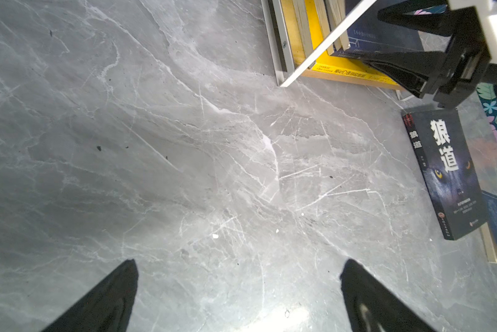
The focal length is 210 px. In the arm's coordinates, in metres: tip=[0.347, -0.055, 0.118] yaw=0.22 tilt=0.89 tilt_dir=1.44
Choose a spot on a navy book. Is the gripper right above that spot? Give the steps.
Navy book: at (374, 35)
Going straight down, the gripper lands at: (191, 256)
Error right in the image ≈ 0.194 m
Error up in the image ≈ 0.234 m
Image right, in the arm's axes = (cos(yaw), sin(yaw)) = (cos(0.22), sin(0.22)) = (0.976, 0.218)
Image up, in the arm's axes = (-sin(yaw), cos(yaw)) = (-0.218, 0.976)
Move = error right × image right + error up × image up = 0.194 × (0.976, 0.218) + 0.234 × (-0.218, 0.976) = (0.138, 0.271) m
Goal = tip + move = (0.347, -0.055) + (0.138, 0.271) = (0.485, 0.216) m
Length of the move = √(0.138² + 0.271²) = 0.304 m
Lined up (within 0.02 m)? 0.304 ≥ 0.02, so no
